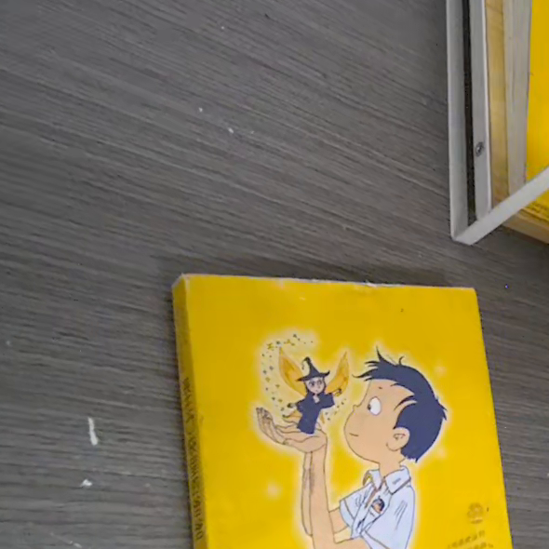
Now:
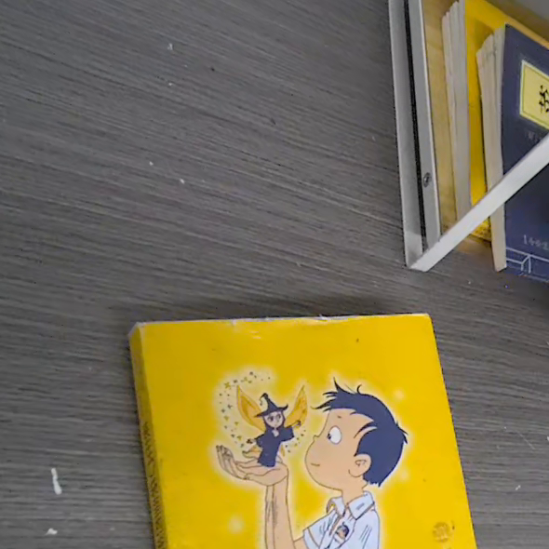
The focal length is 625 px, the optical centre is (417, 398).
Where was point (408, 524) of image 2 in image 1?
[442, 502]
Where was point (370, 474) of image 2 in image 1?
[408, 448]
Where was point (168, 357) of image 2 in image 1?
[212, 311]
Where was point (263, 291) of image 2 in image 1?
[308, 252]
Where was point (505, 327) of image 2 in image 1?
[546, 308]
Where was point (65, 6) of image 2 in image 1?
out of view
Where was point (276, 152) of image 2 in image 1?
[327, 108]
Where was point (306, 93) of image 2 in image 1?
[359, 49]
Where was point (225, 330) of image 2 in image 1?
[270, 289]
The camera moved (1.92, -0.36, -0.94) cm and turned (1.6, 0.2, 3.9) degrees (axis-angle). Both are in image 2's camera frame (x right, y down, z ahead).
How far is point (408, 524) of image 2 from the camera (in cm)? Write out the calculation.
Same point in image 1: (442, 502)
Lens distortion: small, but non-square pixels can throw off triangulation
Depth ≈ 30.1 cm
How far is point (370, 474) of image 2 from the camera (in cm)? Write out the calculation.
Same point in image 1: (408, 448)
Lens distortion: small
Without the rotation = (408, 448) rotated by (-1.6, -0.2, -3.9) degrees = (410, 466)
Disparity in x = 410 - 370 = 40 px
Pixels from centre = 410 - 417 = -7 px
Depth = (focal length * move right - pixels from centre * move ahead) / disparity = (625 * 1.92 - (-7) * (-0.94)) / 40 = (1200 - 6.58) / 40 = 1193.42 / 40 = 29.8 cm
